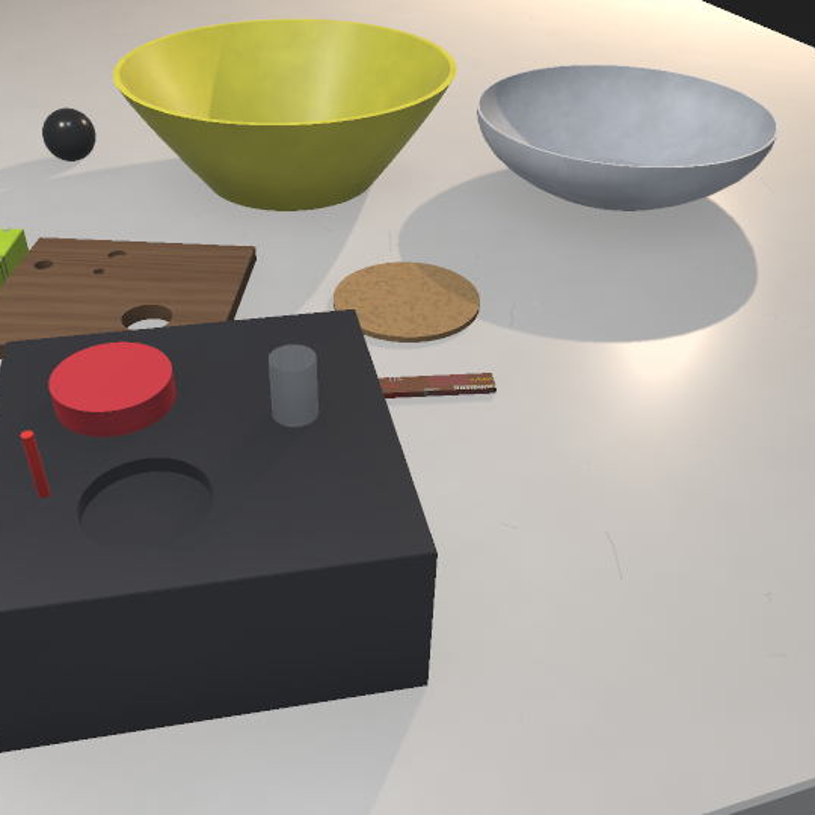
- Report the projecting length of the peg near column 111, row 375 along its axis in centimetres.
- approx. 1.2 centimetres
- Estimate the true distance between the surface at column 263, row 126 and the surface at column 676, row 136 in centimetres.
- approx. 36.7 centimetres
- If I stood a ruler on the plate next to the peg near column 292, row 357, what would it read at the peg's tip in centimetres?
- approx. 2.7 centimetres
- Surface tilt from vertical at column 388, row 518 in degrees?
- approx. 90°
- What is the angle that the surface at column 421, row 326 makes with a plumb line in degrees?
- approx. 90°
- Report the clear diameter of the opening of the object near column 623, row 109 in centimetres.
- approx. 21.8 centimetres
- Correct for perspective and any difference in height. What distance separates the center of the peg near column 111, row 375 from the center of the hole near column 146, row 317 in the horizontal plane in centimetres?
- approx. 17.1 centimetres
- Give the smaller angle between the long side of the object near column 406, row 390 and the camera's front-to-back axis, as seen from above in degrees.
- approx. 82°
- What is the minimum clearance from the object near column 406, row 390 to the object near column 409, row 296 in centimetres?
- approx. 4.0 centimetres
